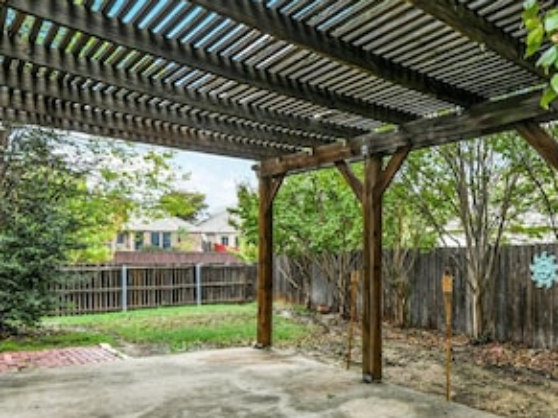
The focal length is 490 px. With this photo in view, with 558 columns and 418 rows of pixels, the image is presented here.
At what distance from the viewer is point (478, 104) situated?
4162mm

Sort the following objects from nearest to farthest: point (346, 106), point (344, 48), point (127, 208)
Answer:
point (344, 48)
point (346, 106)
point (127, 208)

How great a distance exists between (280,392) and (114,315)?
27.0 feet

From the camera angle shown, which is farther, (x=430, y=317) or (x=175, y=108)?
(x=430, y=317)

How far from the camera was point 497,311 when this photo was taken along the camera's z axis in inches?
277

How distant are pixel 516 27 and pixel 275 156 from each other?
420cm

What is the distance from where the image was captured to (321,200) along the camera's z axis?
34.7ft

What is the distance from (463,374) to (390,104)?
3210 millimetres

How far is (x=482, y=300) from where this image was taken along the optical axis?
23.5 ft

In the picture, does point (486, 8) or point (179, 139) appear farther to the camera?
point (179, 139)

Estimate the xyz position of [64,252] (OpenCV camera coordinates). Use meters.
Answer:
(-3.23, 0.74, 8.80)

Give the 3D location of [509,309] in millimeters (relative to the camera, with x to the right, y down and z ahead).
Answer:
(3511, 1527, 6845)

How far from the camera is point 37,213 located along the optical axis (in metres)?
8.94

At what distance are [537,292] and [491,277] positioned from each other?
803 millimetres

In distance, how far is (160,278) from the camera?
1358 cm

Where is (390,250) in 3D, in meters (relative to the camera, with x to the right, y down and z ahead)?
(2.22, 0.81, 9.35)

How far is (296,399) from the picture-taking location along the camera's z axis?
14.5 ft

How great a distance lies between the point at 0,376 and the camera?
555 cm

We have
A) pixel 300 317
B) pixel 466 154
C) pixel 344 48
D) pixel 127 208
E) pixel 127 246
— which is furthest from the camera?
pixel 127 246

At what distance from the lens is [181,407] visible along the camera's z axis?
4.32 meters

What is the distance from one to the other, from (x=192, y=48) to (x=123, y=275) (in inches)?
396

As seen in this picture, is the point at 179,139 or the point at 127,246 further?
the point at 127,246

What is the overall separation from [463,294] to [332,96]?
4.81 metres
